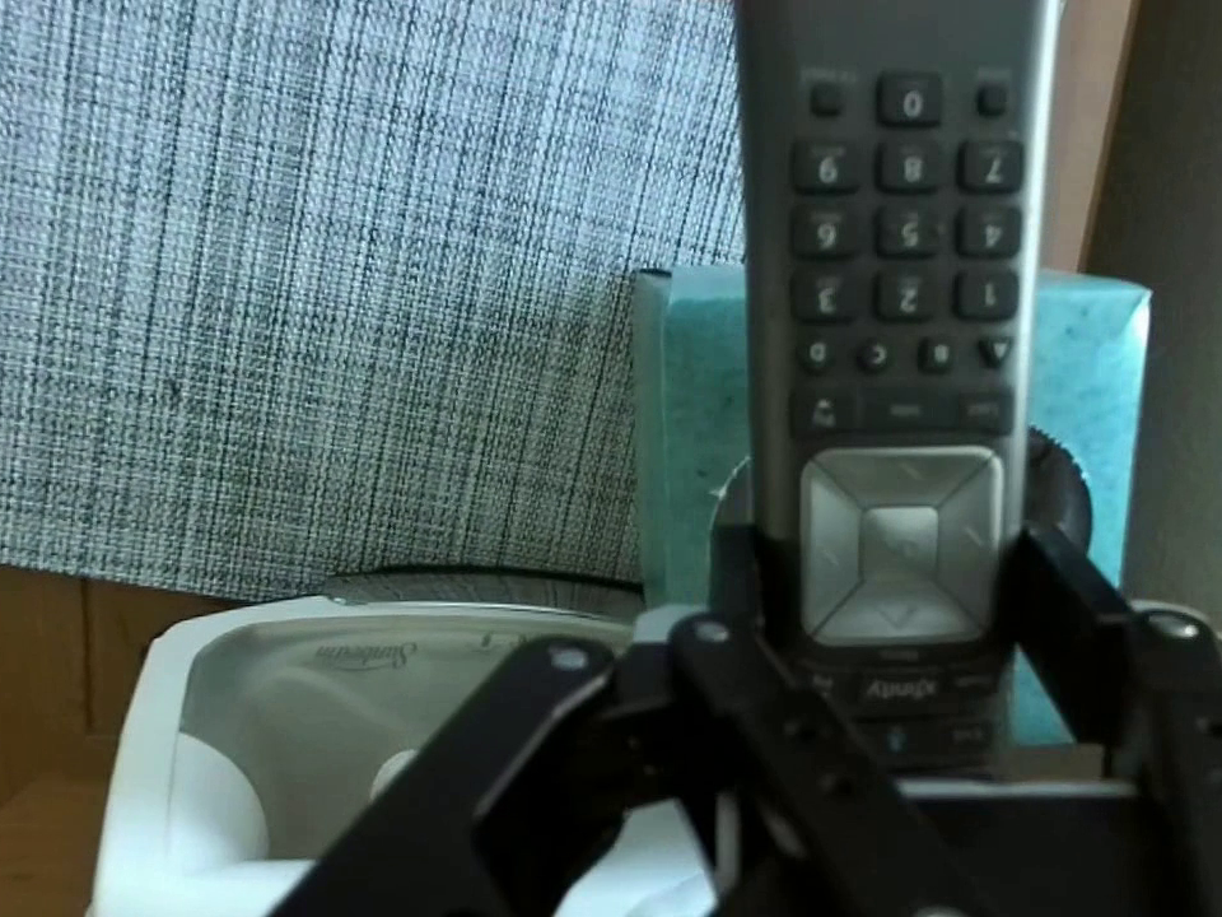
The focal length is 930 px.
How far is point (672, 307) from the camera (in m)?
0.226
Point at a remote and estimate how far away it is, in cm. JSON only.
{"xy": [898, 87], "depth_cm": 13.4}
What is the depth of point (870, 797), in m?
0.086
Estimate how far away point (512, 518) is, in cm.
33.4
